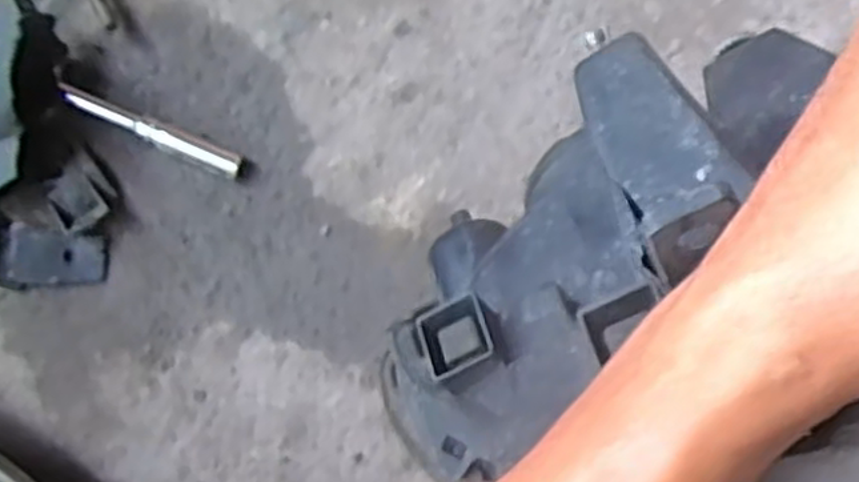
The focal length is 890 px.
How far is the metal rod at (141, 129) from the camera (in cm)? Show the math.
Edges: (62, 92), (245, 170)
Real size ≈ 12.1 cm
Size in the image = √((245 - 62)² + (170 - 92)²) = 199 px
Distance = focal length · real size / size in the image = 890 · 12.1 / 199 = 54.1 cm
